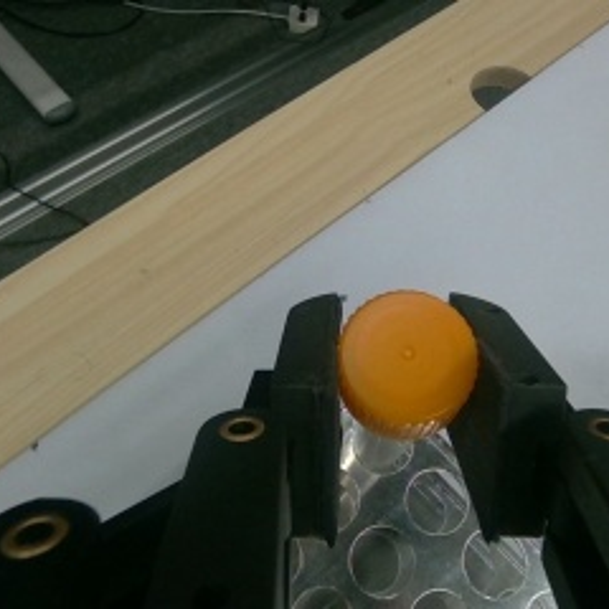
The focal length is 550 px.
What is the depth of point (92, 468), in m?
0.233
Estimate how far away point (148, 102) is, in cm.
119.9
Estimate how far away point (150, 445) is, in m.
0.240
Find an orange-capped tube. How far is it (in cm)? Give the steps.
Pixel: (407, 364)
Opposite edges: (408, 290), (408, 440)
Size in pixels = 440 - 290 = 150 px
True size ≈ 2.3 cm
Distance from the camera = focal length · true size / size in pixels = 550 · 2.3 / 150 = 8.4 cm
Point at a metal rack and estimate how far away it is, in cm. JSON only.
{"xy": [409, 534], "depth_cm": 16.2}
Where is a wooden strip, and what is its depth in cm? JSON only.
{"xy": [95, 290], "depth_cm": 29.2}
